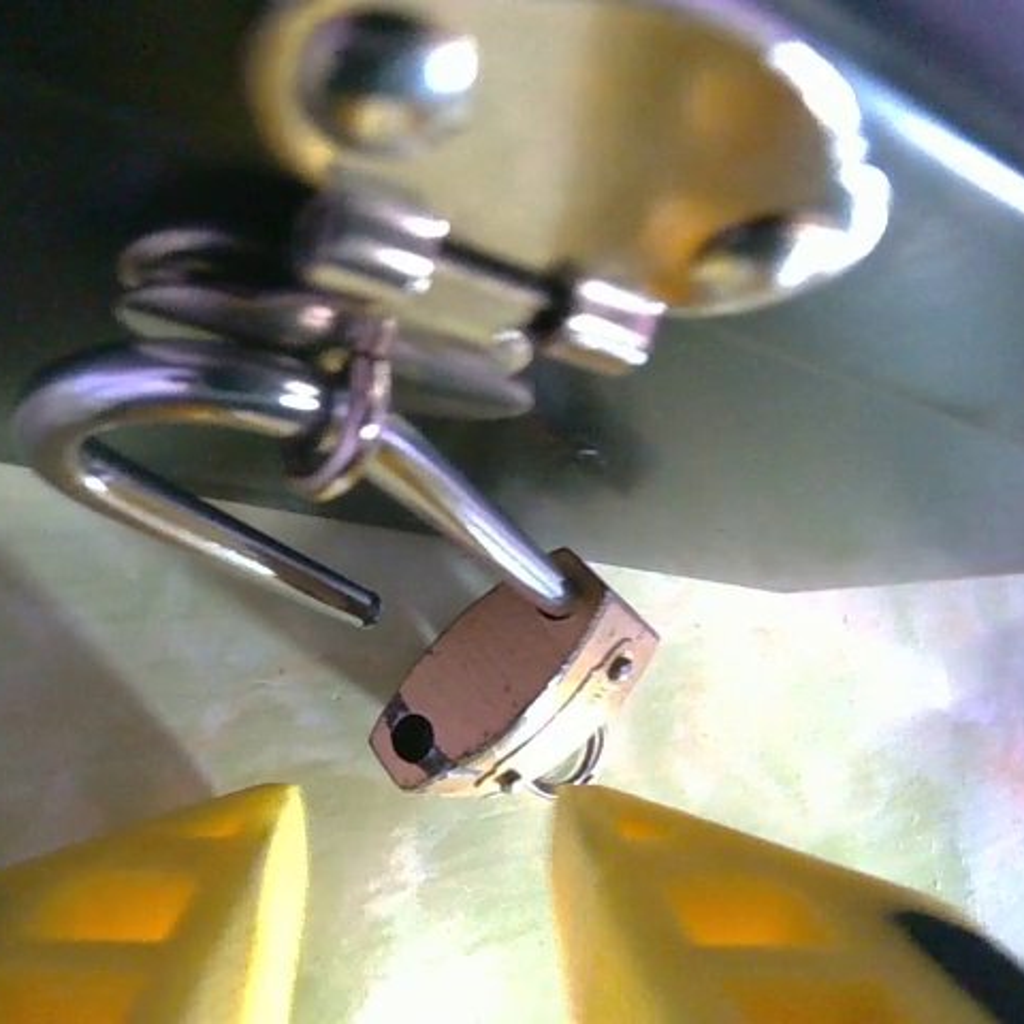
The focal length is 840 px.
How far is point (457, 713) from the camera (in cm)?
9.4
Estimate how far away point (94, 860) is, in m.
0.07
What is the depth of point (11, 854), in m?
0.08
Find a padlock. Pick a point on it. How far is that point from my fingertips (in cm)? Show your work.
Where the fingertips would meet: at (425, 773), depth ≈ 9.5 cm
Padlock: at (510, 694), depth ≈ 9.1 cm
Forward = object depth - fingertip depth = 9.1 - 9.5 = -0.4 cm
Right of the fingertips ≈ 0.9 cm
Down from the fingertips ≈ -1.0 cm
Total distance = √(forward² + right² + down²) = √((-0.4)² + 0.9² + (-1.0)²) = 1.4 cm
